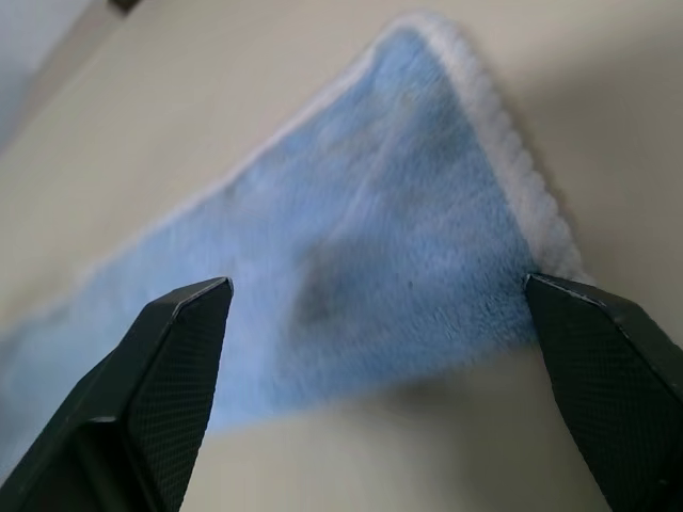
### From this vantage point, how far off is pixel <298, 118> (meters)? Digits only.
0.177

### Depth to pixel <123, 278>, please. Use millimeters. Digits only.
238

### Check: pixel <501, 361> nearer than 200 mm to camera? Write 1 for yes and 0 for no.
1

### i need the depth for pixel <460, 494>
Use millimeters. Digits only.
93

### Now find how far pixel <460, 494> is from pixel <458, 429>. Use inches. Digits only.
0.5

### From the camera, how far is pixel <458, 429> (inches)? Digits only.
3.9

